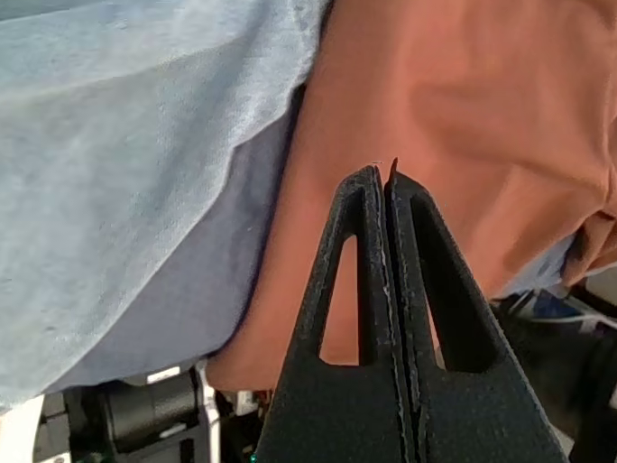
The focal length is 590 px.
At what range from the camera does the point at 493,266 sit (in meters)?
0.41

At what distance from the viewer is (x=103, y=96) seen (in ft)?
0.75

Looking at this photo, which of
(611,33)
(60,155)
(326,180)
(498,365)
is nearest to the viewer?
(498,365)

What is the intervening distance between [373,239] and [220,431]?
864mm

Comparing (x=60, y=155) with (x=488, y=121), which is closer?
(x=60, y=155)

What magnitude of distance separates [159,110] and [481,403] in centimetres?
19.9

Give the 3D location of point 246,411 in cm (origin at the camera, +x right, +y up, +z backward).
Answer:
(-9.6, -28.1, -94.2)

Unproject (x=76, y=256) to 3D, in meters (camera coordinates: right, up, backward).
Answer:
(-0.096, -0.010, -0.248)

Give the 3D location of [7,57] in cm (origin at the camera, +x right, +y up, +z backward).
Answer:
(-9.4, 5.5, -18.6)

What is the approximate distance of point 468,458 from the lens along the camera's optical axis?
70 millimetres

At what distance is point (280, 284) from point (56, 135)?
13.2 cm

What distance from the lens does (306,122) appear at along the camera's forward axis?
26.5 centimetres

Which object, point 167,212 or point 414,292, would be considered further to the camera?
point 167,212

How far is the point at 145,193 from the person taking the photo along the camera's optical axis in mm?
253

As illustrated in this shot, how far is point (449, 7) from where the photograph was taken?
283 millimetres

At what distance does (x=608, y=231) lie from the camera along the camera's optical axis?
460mm

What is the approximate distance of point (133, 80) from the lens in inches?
9.10

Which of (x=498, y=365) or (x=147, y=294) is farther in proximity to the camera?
(x=147, y=294)

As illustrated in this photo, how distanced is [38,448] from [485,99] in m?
0.67

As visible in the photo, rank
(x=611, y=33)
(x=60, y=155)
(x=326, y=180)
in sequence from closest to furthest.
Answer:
(x=60, y=155), (x=326, y=180), (x=611, y=33)

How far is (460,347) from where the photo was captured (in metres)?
0.09

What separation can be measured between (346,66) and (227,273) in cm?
12.6

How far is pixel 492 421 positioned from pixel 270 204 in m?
0.24
